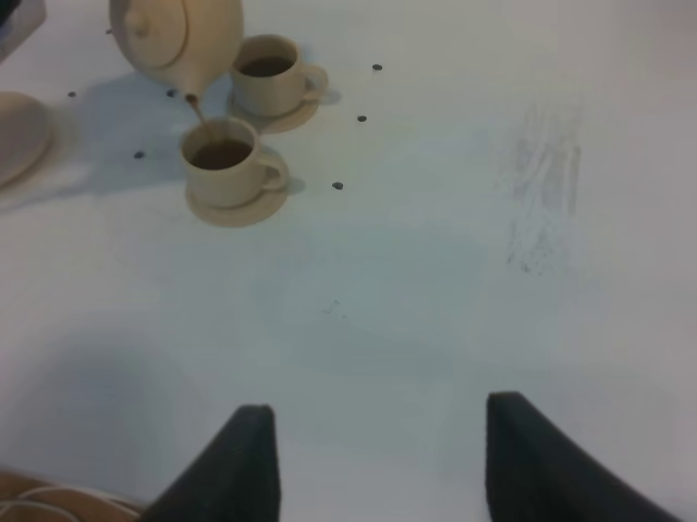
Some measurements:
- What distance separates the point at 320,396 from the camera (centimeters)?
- It's 38.3 cm away.
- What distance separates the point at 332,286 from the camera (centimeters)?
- It's 42.8 cm away.
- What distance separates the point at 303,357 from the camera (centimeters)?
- It's 39.8 cm away.
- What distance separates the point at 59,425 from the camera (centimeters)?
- It's 38.2 cm away.
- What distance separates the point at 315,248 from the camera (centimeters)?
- It's 44.7 cm away.
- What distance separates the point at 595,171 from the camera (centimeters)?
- It's 47.6 cm away.
